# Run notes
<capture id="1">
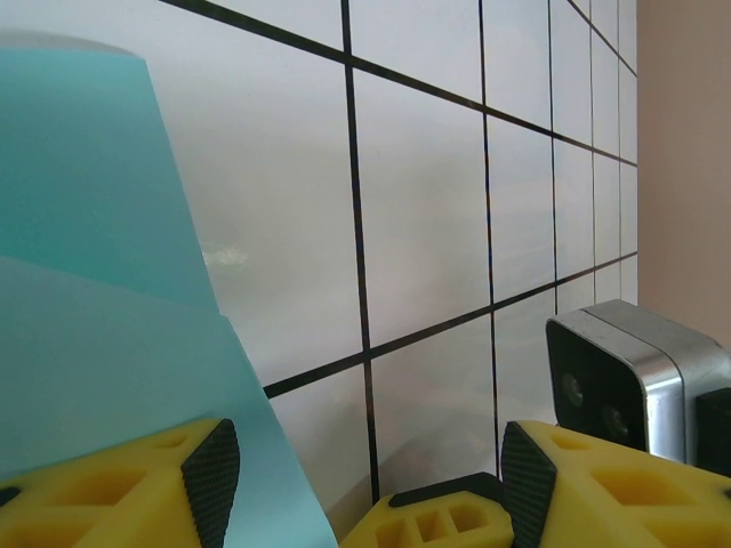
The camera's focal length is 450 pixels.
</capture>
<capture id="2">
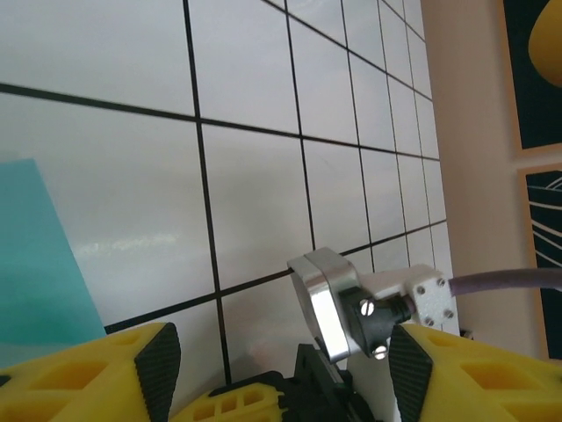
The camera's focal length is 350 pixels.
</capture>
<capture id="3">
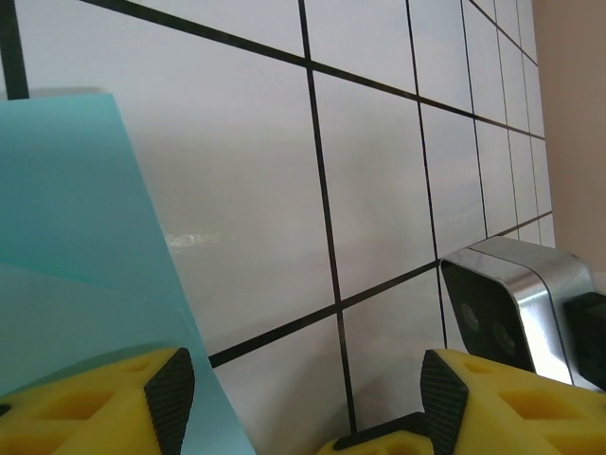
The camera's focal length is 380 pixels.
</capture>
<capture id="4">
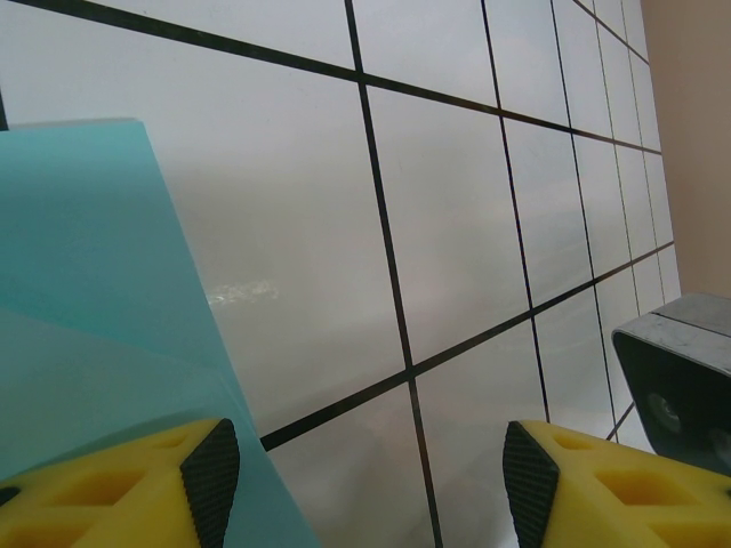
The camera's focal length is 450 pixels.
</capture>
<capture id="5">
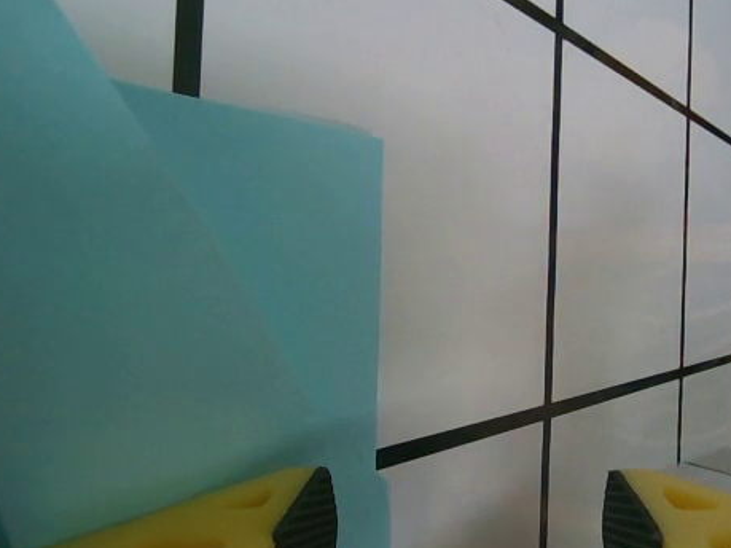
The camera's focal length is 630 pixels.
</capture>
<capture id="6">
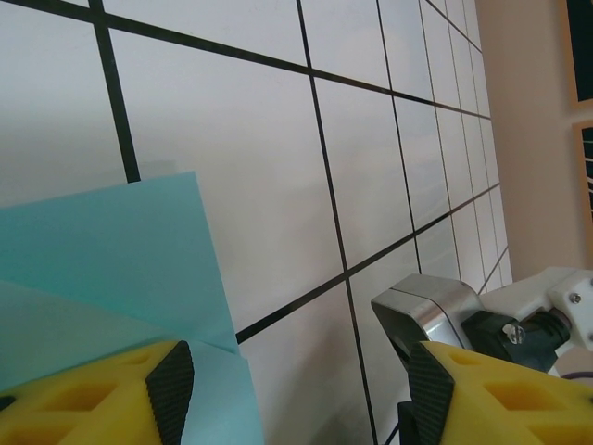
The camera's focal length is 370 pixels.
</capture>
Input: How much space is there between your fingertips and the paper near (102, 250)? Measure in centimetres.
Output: around 5.6cm
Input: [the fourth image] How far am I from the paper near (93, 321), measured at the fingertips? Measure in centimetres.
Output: around 6.0cm
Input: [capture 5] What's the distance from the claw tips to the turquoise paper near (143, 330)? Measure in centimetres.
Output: around 5.1cm
